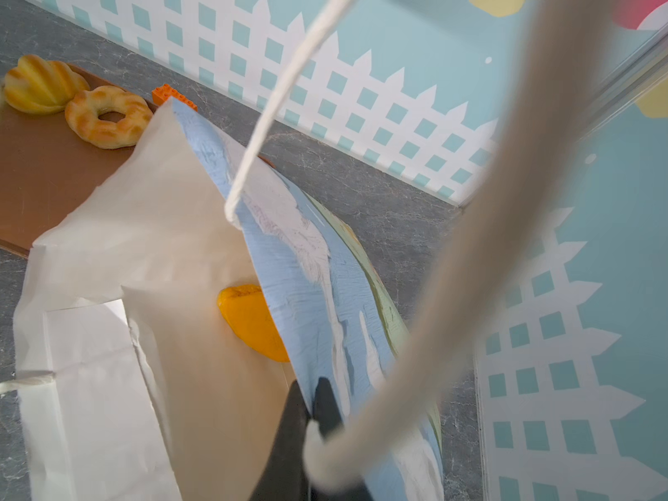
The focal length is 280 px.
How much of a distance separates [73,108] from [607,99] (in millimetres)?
735

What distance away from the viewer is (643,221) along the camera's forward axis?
1.156 ft

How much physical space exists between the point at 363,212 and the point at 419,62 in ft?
0.776

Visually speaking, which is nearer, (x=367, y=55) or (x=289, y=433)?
(x=289, y=433)

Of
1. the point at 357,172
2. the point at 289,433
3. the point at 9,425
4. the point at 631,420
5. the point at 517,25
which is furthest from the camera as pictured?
the point at 357,172

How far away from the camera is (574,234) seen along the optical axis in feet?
1.381

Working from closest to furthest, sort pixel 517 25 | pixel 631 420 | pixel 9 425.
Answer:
1. pixel 9 425
2. pixel 631 420
3. pixel 517 25

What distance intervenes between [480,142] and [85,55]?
697 mm

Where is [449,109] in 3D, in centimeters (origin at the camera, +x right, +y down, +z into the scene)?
(19.6, -22.9, 49.2)

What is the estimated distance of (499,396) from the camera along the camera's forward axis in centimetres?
44.2

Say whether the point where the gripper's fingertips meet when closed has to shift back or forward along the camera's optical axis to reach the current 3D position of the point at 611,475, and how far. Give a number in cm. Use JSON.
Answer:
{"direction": "forward", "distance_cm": 20.8}

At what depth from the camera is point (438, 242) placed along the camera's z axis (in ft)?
1.740

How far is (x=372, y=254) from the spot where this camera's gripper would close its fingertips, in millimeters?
372

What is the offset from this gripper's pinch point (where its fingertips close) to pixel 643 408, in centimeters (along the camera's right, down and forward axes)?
(30.2, 9.4, 20.4)

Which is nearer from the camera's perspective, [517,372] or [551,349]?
[551,349]

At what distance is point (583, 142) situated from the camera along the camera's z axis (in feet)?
1.500

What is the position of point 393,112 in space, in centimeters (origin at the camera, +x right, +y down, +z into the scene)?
(10.5, -23.6, 51.4)

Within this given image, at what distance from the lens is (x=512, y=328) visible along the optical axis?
1.508 ft

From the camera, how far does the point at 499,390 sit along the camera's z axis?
0.443m

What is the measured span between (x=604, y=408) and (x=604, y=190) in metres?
0.256

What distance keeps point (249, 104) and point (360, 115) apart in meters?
0.224

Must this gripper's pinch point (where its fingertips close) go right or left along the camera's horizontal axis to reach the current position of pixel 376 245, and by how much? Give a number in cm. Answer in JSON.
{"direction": "right", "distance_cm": 7.7}

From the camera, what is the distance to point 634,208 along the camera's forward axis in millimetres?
365

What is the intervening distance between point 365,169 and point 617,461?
0.470 meters

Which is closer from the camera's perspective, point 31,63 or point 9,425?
point 9,425

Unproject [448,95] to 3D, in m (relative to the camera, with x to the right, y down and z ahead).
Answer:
(0.189, -0.243, 0.476)

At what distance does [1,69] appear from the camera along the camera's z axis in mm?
356
